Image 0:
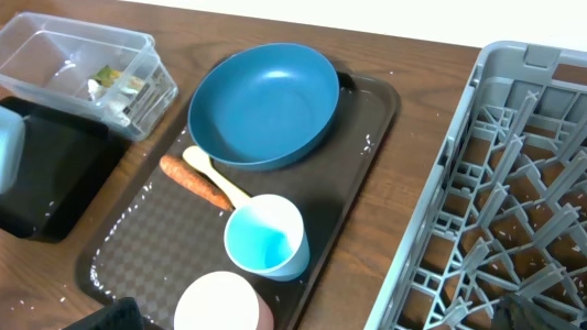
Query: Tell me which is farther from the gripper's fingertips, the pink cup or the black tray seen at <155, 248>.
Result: the black tray
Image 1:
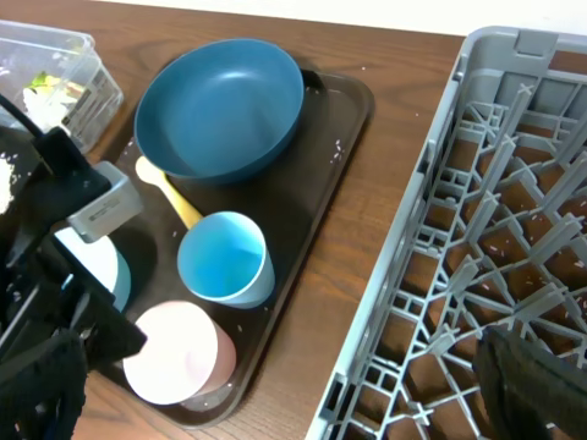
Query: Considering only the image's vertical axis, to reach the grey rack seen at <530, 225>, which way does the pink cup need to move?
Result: up
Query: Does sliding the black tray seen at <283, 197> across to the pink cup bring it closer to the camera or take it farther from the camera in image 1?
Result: closer
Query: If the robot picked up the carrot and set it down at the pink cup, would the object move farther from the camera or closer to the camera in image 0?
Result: closer
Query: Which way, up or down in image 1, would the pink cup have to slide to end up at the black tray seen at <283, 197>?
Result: up
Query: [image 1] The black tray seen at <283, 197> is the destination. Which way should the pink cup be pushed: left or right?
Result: right
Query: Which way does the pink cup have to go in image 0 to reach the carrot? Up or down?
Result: up
